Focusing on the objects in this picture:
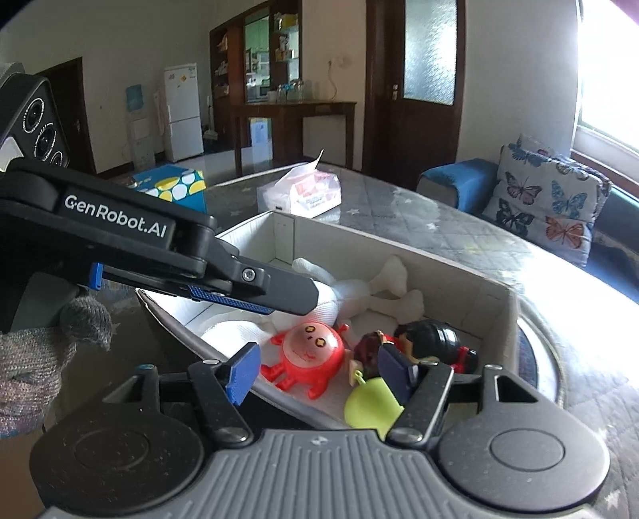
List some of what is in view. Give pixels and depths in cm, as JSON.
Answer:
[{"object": "dark-haired doll", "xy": [427, 335], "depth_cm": 20.0}, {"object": "white plush rabbit", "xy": [383, 288], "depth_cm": 28.1}, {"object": "tissue pack", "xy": [304, 196], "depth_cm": 45.0}, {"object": "green toy", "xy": [369, 403], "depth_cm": 16.7}, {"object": "red round toy", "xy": [310, 351], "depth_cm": 20.0}, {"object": "white cardboard box", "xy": [495, 304], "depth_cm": 23.8}]

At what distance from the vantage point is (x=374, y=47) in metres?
1.798

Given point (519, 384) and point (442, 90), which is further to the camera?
point (442, 90)

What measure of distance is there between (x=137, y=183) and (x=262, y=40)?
4005 millimetres

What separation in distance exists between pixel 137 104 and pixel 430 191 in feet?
13.002

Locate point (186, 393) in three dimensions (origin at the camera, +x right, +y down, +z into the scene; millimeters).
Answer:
(-40, 36, 79)

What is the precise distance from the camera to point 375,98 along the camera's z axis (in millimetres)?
2070

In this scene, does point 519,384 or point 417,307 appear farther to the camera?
point 417,307

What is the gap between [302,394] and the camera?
202 millimetres

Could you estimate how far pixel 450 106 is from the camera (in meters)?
1.744

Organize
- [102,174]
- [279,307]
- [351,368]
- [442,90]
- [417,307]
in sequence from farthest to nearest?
[102,174] > [442,90] > [417,307] > [351,368] > [279,307]

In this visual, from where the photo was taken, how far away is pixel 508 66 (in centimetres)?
117.0

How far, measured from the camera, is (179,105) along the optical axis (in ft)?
10.207

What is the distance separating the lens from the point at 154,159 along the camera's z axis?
3.370m

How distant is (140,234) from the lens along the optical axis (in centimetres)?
7.5

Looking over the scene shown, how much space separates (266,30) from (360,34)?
6.217 feet

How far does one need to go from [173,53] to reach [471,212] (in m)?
4.307

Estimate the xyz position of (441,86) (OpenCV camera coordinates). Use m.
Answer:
(0.960, -1.473, 1.829)
